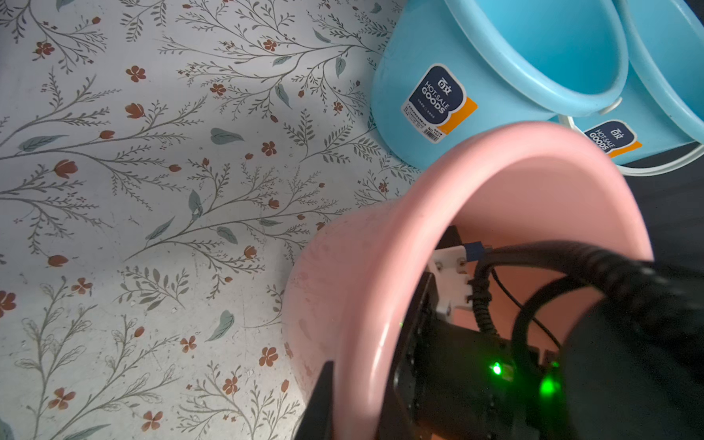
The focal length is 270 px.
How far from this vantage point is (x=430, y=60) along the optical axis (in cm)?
23.2

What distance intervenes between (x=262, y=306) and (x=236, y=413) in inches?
3.32

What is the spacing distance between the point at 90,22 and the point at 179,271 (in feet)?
0.83

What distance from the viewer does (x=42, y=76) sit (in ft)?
0.79

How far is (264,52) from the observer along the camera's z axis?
0.33 meters

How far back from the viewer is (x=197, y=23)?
0.30 metres

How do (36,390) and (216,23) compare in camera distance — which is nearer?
(36,390)

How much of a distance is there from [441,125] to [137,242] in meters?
0.30

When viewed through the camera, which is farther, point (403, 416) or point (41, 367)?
point (41, 367)

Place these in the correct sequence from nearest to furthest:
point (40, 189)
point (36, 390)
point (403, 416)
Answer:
point (403, 416)
point (36, 390)
point (40, 189)

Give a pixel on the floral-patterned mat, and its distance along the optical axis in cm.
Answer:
(136, 193), 24.2 cm

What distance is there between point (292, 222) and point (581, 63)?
1.059 ft

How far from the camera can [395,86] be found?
0.919 feet

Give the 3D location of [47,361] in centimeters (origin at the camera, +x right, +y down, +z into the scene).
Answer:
(-22.6, 9.9, 19.5)

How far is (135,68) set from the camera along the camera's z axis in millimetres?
269

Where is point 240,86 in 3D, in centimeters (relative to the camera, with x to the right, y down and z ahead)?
(-12.7, -14.1, 30.3)

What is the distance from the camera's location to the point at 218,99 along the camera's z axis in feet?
0.95

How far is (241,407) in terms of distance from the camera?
228 millimetres
